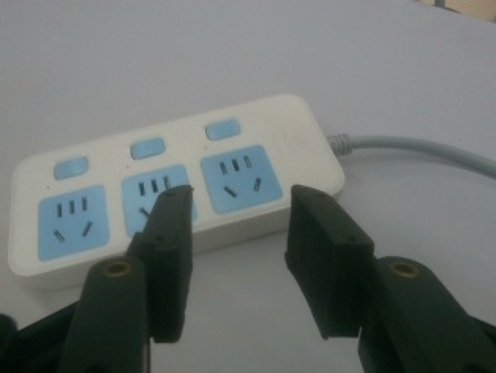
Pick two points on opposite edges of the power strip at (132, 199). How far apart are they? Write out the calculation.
Actual span ≈ 16.6 cm
Edge pixels: (9, 231), (331, 150)
Apparent span = √((331 - 9)² + (231 - 150)²) = 332 px
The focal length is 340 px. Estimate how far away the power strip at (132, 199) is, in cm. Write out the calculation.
Distance = focal length · actual span / apparent span = 340 · 16.6 / 332 = 17.0 cm
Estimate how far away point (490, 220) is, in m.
0.18
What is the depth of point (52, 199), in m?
0.17
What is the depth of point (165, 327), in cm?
7.6
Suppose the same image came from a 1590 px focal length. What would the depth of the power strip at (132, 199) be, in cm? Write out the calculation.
Distance = focal length · actual span / apparent span = 1590 · 16.6 / 332 = 79.5 cm
